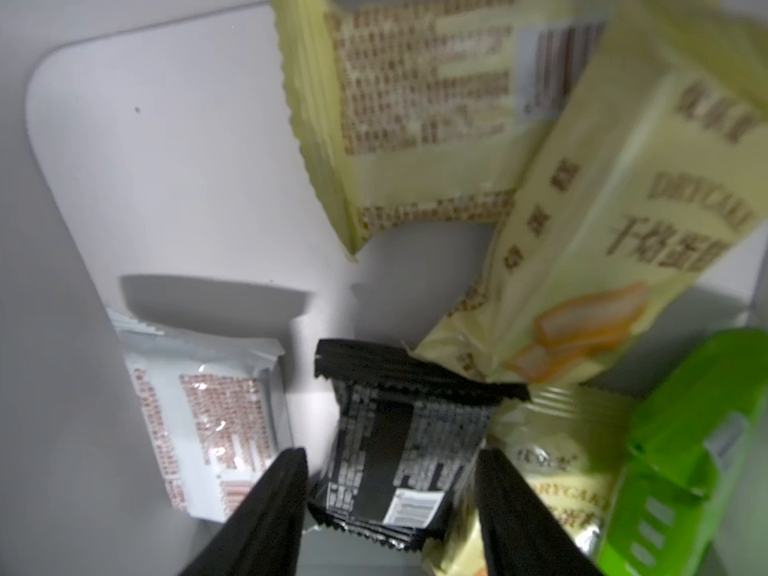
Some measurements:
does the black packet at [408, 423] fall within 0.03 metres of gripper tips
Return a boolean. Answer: True
